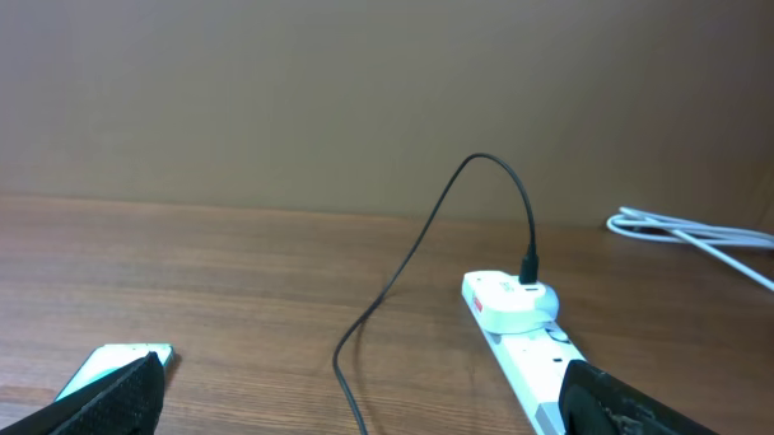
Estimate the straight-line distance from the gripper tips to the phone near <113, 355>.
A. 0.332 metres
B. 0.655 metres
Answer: A.
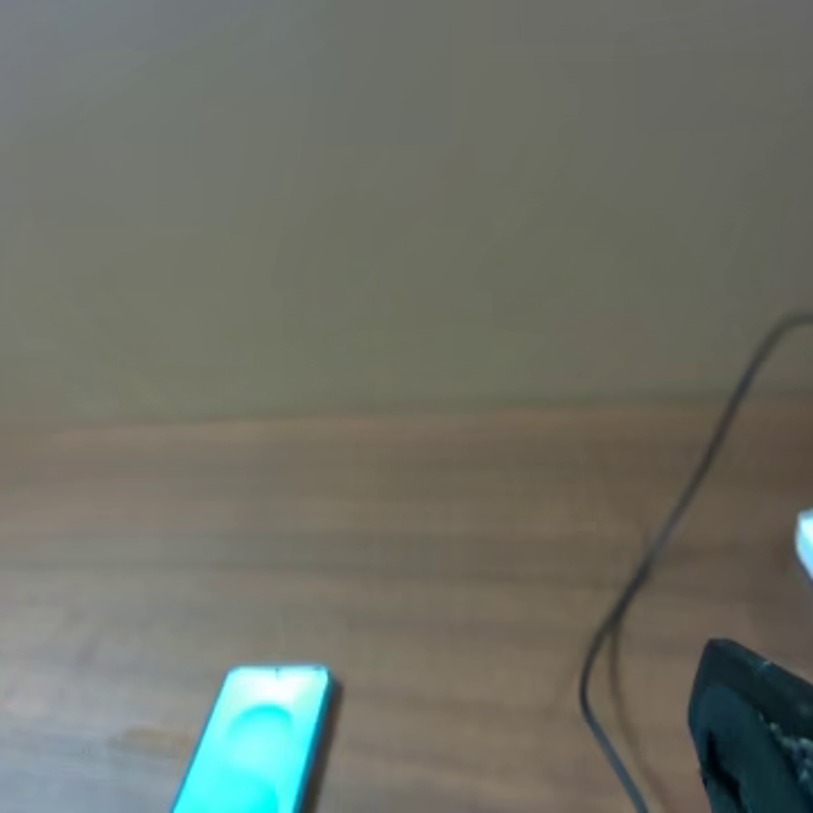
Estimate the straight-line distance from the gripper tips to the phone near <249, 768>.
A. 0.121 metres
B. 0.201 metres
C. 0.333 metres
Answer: C.
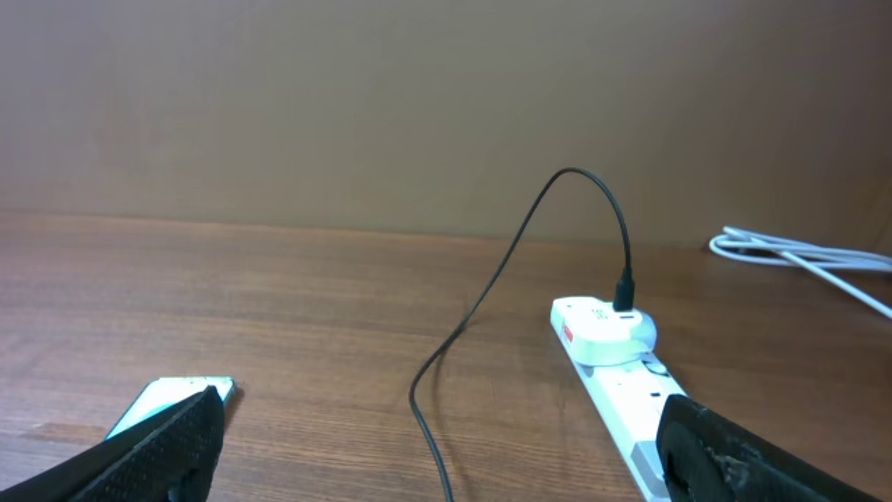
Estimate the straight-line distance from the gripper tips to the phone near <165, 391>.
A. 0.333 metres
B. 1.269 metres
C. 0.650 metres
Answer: A.
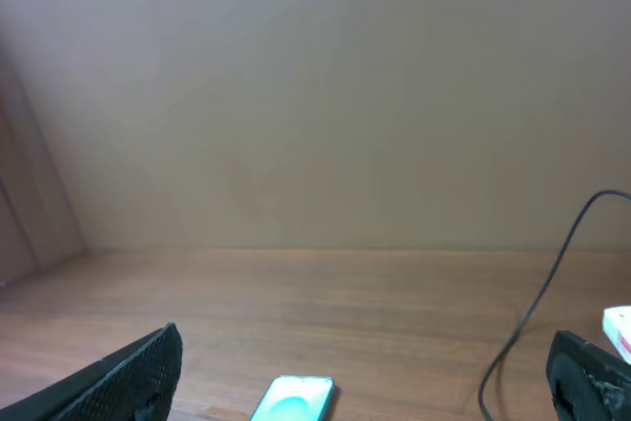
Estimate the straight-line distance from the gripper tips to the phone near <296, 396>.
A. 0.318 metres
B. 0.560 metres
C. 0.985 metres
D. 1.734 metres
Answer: A.
